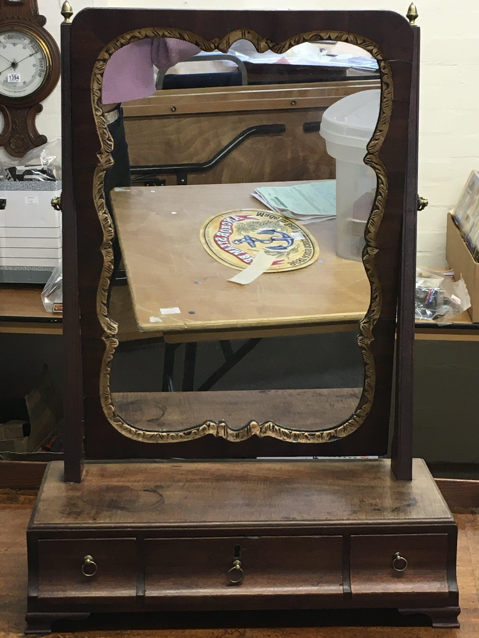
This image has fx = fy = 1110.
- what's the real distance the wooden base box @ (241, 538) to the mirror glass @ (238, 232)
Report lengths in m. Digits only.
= 0.33
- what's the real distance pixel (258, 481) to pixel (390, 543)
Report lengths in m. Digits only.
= 0.16
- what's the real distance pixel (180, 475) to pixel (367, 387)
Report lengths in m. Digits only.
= 0.23
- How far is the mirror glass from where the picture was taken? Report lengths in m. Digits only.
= 1.21
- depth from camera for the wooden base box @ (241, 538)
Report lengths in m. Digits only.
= 1.16
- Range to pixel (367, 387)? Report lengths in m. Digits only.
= 1.22
